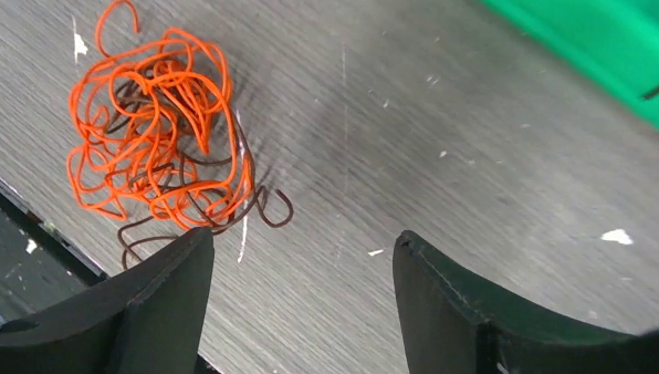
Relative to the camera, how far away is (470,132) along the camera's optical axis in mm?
218

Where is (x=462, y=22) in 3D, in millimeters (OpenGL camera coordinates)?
(58, 71, -210)

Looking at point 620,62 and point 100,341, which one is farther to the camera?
point 620,62

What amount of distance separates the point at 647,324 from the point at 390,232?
0.12m

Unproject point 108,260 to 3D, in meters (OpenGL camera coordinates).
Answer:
(-0.128, -0.043, -0.272)

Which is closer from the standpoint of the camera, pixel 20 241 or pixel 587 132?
pixel 587 132

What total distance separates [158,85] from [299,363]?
0.16 metres

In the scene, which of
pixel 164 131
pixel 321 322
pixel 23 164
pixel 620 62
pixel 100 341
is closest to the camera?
pixel 100 341

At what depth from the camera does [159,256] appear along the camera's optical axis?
0.12 metres

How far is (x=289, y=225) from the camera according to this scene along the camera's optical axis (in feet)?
0.80

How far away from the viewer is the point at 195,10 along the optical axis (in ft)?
0.76

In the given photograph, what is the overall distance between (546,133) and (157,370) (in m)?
0.18

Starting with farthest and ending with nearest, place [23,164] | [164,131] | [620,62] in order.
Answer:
[23,164]
[164,131]
[620,62]

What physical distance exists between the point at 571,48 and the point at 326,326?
0.17 meters

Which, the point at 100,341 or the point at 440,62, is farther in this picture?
the point at 440,62

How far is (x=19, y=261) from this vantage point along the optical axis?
0.931ft

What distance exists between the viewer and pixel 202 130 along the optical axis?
0.22 metres

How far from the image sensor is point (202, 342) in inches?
10.57

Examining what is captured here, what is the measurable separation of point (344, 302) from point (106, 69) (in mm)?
175

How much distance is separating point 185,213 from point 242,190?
1.36 inches

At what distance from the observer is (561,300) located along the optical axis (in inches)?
8.82

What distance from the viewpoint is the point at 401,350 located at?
0.802 feet

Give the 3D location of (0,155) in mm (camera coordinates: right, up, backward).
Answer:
(-196, 19, -273)
